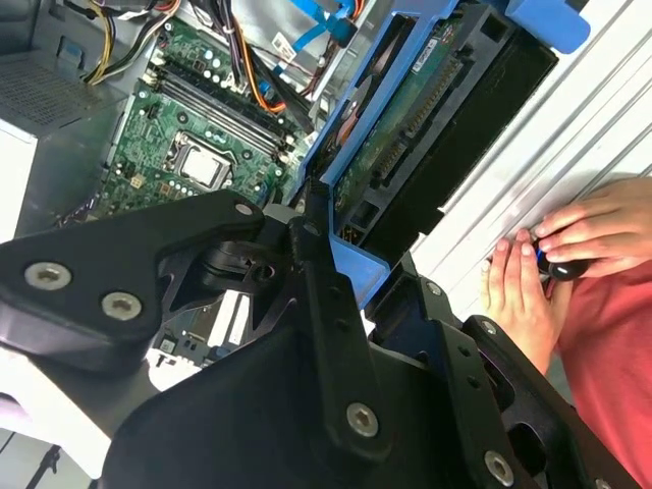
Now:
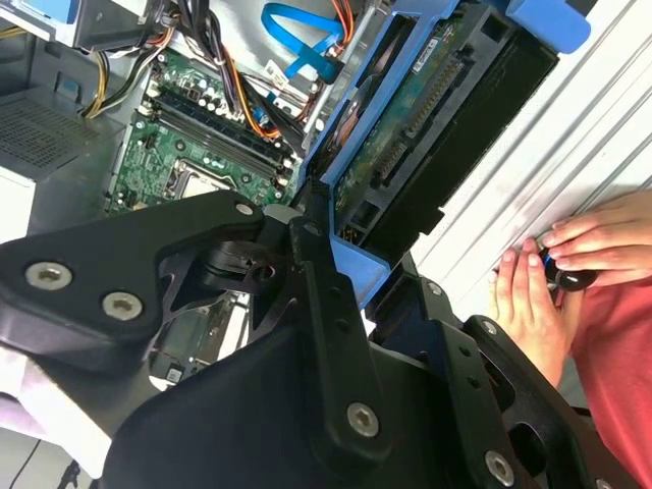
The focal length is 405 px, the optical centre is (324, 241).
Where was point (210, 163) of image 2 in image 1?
[212, 137]
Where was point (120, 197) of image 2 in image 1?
[119, 167]
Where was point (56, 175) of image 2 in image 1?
[57, 135]
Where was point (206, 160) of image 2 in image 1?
[208, 134]
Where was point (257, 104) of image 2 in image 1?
[263, 77]
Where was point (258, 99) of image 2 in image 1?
[265, 71]
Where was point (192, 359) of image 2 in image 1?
[185, 332]
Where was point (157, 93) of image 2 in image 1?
[162, 61]
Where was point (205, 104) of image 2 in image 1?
[210, 76]
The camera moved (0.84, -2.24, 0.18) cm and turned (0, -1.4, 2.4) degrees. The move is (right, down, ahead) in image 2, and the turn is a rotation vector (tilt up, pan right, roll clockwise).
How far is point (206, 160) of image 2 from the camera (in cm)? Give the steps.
In image 1: (208, 134)
Lens distortion: small
Corrected for the turn = (208, 134) rotated by (0, 1.4, -2.4) degrees = (214, 139)
Parallax in y = 139 − 160 = -21 px
Pixels from centre = 139 − 241 = -102 px
Depth = (focal length × move down − pixels from centre × move ahead) / parallax = (405 × (-2.24) − (-102) × 0.18) / (-21) = (-907.2 − (-18.36)) / (-21) = -888.84 / (-21) = 42.3 cm
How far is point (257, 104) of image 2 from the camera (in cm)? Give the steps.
In image 1: (263, 77)
Lens distortion: small
Corrected for the turn = (263, 77) rotated by (0, 1.4, -2.4) degrees = (266, 80)
Parallax in y = 80 − 104 = -24 px
Pixels from centre = 80 − 241 = -161 px
Depth = (focal length × move down − pixels from centre × move ahead) / parallax = (405 × (-2.24) − (-161) × 0.18) / (-24) = (-907.2 − (-28.98)) / (-24) = -878.22 / (-24) = 36.6 cm
